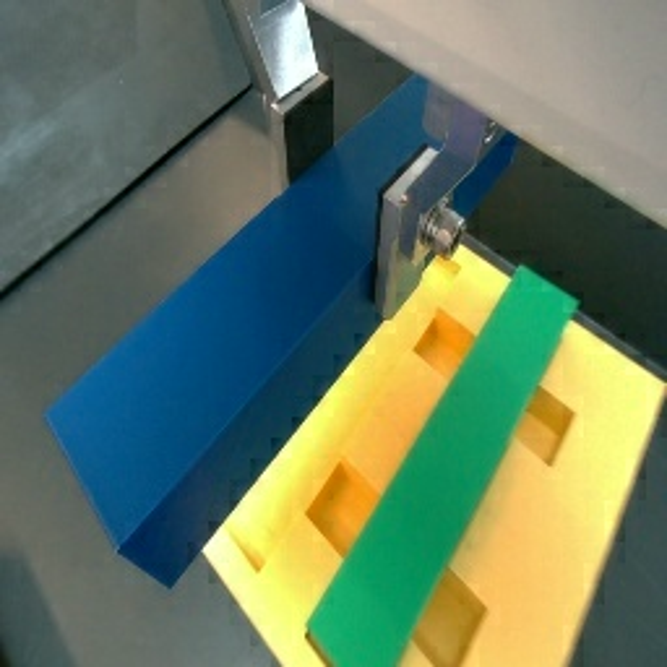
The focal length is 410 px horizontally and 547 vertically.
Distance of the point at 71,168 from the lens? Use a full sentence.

The z-distance from the camera to the point at 71,168 is 0.398 metres.

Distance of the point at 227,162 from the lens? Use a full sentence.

The z-distance from the camera to the point at 227,162 is 0.435 metres.

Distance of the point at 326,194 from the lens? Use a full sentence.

The z-distance from the camera to the point at 326,194 is 0.147 metres.

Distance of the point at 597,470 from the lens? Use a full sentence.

The z-distance from the camera to the point at 597,470 is 0.222 metres.

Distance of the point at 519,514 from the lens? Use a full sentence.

The z-distance from the camera to the point at 519,514 is 0.215 metres.

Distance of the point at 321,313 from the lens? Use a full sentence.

The z-distance from the camera to the point at 321,313 is 0.123 metres.

